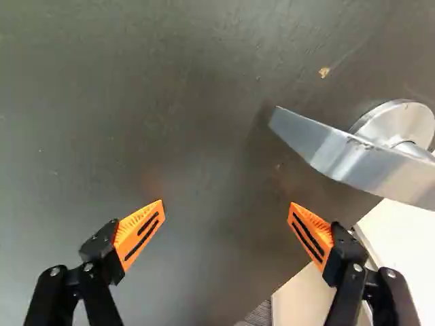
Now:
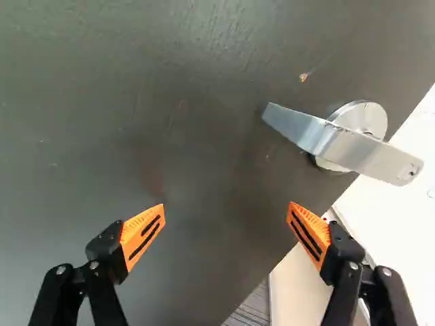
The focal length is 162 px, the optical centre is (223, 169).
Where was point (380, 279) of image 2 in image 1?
on the gripper
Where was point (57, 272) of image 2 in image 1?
on the gripper
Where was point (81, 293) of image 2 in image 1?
on the gripper
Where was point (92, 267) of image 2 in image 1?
on the gripper
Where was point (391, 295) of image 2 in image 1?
on the gripper
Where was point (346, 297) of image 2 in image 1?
on the gripper
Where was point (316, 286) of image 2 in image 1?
hidden
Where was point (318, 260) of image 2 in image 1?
on the gripper
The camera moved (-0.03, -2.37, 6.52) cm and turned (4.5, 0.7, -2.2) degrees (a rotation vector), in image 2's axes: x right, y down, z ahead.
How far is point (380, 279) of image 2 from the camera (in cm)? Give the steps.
Match in image 1: it moves with the camera, so can't triangulate
Depth by eye ≈ 9.5 cm
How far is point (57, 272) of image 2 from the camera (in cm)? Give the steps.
Match in image 1: it moves with the camera, so can't triangulate
Depth by eye ≈ 9.5 cm
